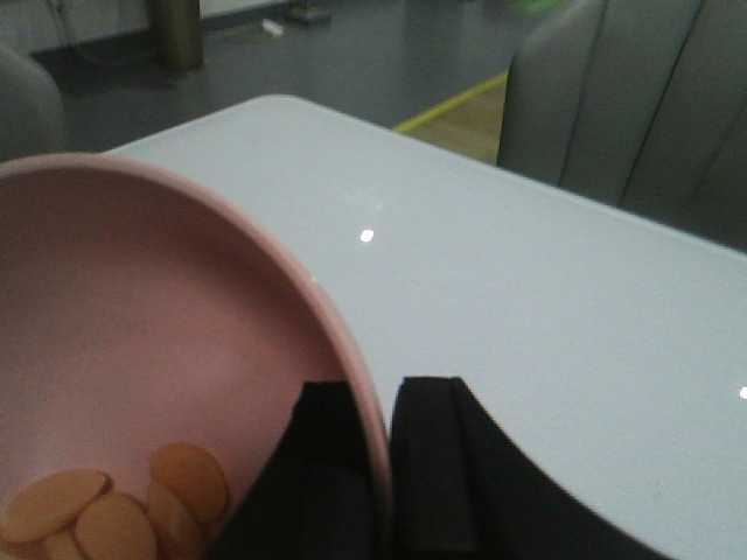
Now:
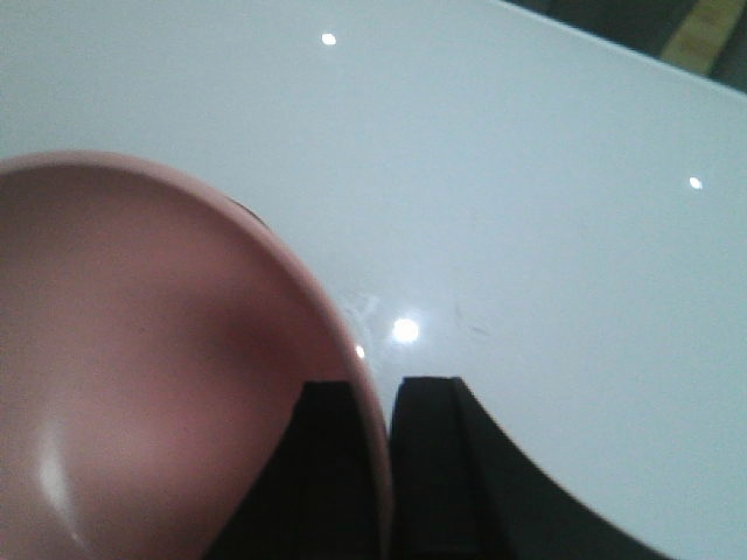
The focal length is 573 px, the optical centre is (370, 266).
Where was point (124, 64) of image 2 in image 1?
hidden
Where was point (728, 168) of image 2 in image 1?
out of view
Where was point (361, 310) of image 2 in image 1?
out of view
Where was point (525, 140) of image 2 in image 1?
[674, 364]
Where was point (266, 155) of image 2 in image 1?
hidden
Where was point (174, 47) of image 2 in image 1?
hidden
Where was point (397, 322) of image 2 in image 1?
out of view
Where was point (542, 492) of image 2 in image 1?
on the gripper
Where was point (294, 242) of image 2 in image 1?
hidden
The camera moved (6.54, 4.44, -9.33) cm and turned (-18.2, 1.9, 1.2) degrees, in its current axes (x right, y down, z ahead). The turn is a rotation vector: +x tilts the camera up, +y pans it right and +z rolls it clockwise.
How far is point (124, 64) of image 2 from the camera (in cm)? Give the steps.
Same point in image 1: hidden, so can't triangulate
Depth ≈ 55.4 cm
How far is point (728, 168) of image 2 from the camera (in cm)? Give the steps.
Same point in image 1: out of view, so can't triangulate
Depth ≈ 51.1 cm
